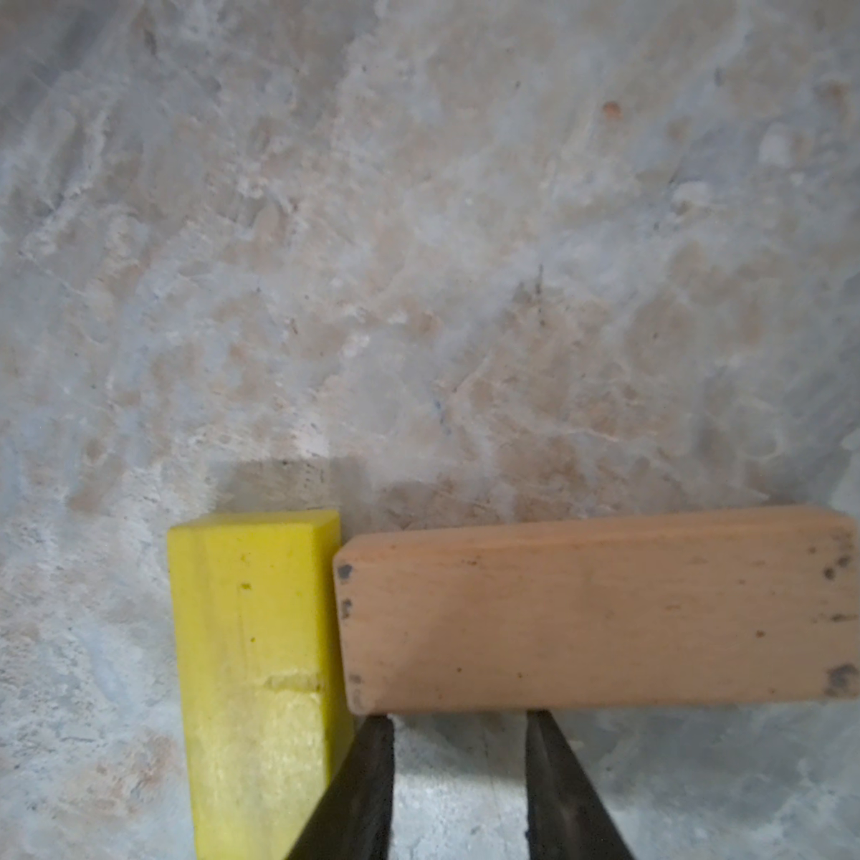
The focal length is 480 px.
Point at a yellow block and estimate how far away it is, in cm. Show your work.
Location: (266, 714)
Opposite edges: (181, 691), (342, 681)
Span in pixels = √((342 − 181)² + (691 − 681)²) = 161 px
Actual span ≈ 3.1 cm
Distance = focal length × actual span ÷ span in pixels = 480 × 3.1 ÷ 161 = 9.2 cm
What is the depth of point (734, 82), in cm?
9.0
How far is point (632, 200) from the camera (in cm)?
9.3
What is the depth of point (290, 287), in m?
0.102
